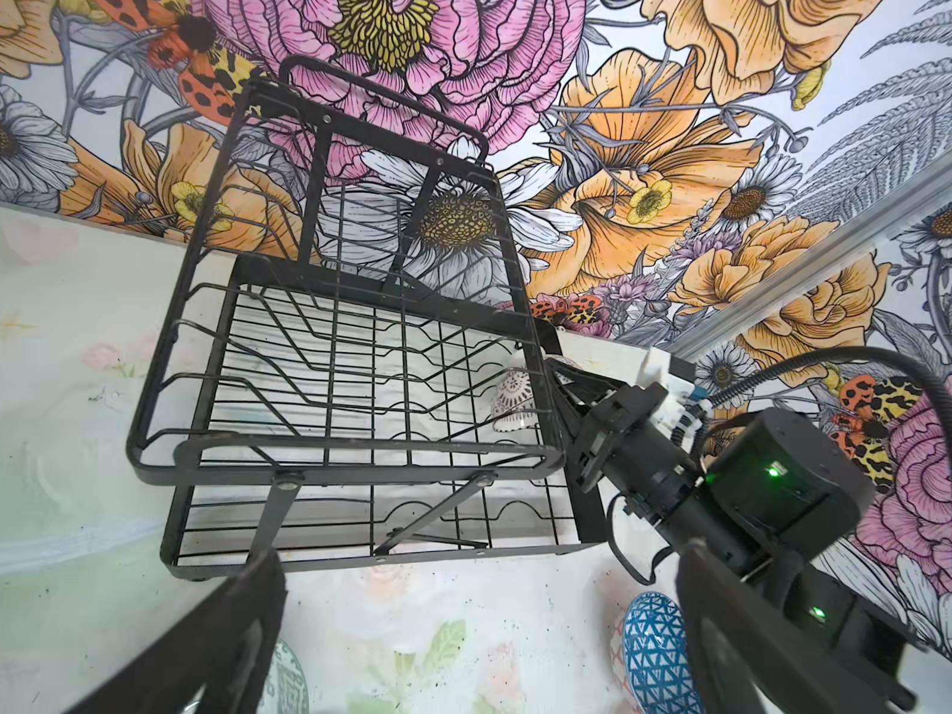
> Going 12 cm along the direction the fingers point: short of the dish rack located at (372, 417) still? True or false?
True.
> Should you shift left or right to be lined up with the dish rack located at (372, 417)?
Left.
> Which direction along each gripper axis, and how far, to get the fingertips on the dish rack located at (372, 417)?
11.6 cm left, 17.6 cm down, 29.8 cm forward.
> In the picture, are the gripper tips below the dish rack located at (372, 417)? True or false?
True.
